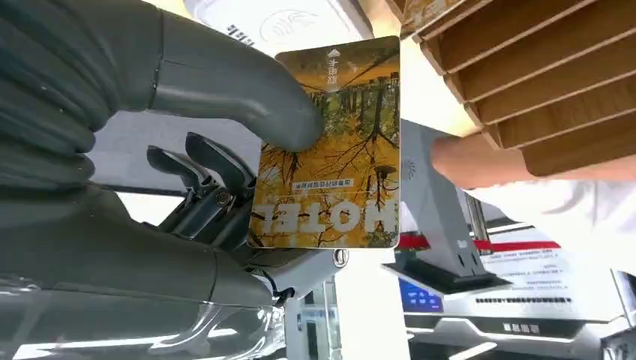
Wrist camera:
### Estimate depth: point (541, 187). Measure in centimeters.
Close to 50.3 cm.

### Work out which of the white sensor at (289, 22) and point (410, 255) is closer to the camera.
The white sensor at (289, 22), by the look of it.

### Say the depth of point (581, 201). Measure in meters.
Approximately 0.508 m.

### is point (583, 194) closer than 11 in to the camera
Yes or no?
no

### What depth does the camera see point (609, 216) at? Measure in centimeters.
The camera is 50.5 cm from point (609, 216).

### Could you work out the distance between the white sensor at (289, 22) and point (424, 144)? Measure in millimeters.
Estimated: 1223 mm.

